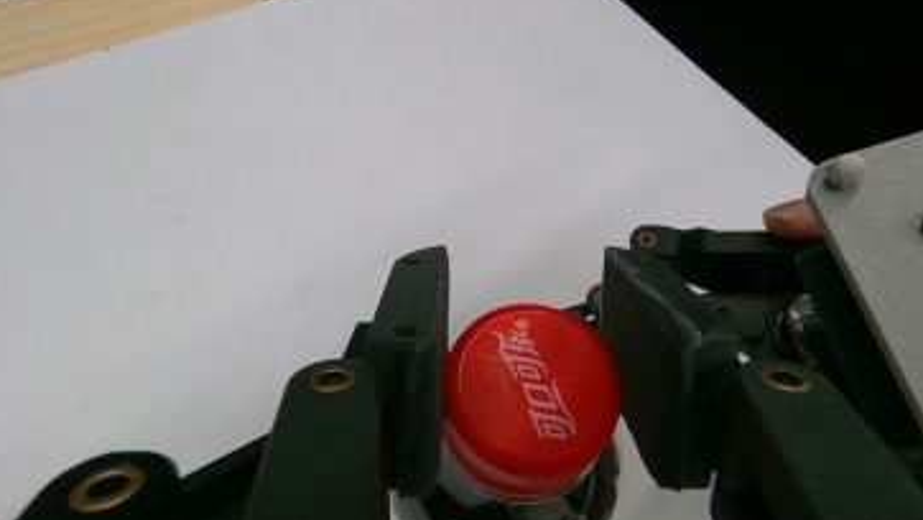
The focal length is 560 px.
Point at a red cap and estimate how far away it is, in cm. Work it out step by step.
Location: (534, 401)
Edge pixels: (447, 402), (618, 402)
Apparent size = 618 - 447 = 171 px
Real size ~ 2.9 cm
Depth = focal length * real size / apparent size = 560 * 2.9 / 171 = 9.5 cm
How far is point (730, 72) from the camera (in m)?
0.599
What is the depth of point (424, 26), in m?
0.421
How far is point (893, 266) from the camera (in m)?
0.091
